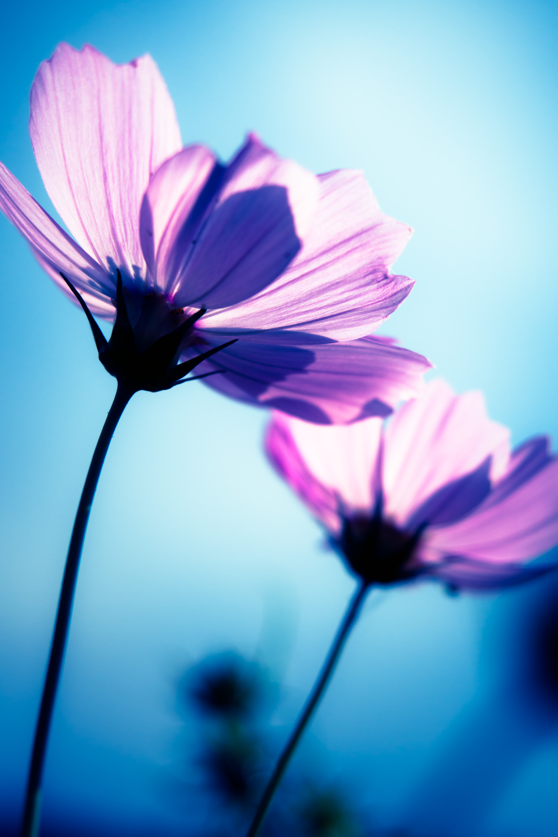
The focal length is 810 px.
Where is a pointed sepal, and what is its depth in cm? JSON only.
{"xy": [89, 316], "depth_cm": 9.8}
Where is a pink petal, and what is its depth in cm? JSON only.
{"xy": [317, 377], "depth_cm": 11.2}
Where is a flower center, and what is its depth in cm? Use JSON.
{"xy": [378, 549], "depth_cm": 14.0}
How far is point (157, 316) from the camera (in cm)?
10.5
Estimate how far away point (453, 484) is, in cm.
14.0
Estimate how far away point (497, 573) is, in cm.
14.9
